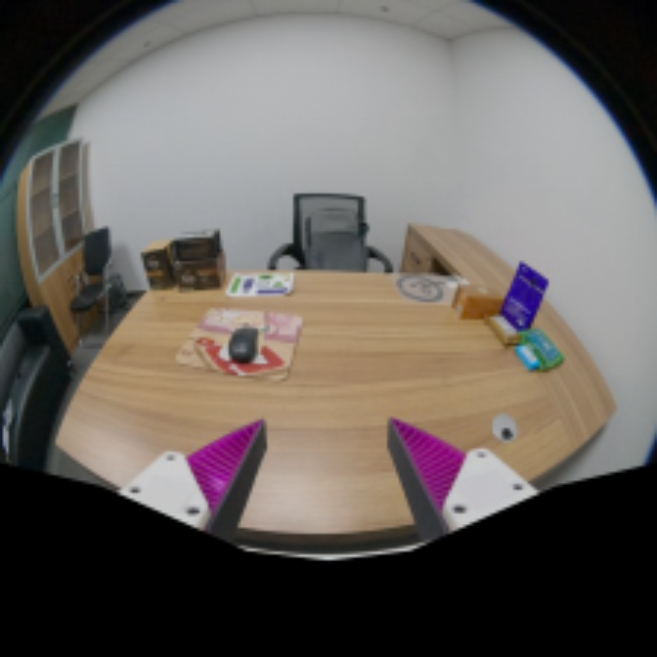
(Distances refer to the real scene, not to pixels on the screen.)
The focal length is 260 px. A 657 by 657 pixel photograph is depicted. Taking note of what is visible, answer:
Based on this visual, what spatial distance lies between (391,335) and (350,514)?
1.350 feet

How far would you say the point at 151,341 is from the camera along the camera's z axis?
0.525 meters

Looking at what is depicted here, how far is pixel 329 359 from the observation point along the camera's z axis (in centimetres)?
52.6

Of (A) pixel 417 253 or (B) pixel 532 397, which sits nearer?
(B) pixel 532 397

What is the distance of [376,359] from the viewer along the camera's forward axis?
0.533 metres

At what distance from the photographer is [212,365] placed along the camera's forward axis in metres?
0.487

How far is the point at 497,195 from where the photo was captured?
3.727ft

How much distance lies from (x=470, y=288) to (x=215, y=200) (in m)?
1.783

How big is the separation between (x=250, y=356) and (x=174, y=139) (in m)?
1.920

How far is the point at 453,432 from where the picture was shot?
0.391 meters

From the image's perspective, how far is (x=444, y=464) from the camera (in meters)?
0.097

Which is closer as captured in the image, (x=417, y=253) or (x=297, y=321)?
(x=297, y=321)

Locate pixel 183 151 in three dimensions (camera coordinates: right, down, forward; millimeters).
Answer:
(-1082, -1310, 1311)

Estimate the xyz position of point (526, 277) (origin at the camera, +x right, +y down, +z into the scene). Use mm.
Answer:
(590, -150, 584)

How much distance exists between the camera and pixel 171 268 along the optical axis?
0.696 metres

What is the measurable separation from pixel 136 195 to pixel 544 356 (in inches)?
104.61

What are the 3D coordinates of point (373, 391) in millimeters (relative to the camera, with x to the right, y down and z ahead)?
(84, 120, 465)

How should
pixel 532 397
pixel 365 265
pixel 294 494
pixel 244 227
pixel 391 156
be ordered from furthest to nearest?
pixel 244 227, pixel 391 156, pixel 365 265, pixel 532 397, pixel 294 494

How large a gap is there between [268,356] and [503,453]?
50.7cm

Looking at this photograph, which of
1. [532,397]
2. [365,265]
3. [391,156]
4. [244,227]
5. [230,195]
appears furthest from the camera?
[244,227]

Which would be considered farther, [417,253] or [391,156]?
[391,156]

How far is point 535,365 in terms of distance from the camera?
19.81 inches

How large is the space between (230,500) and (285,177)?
74.16 inches
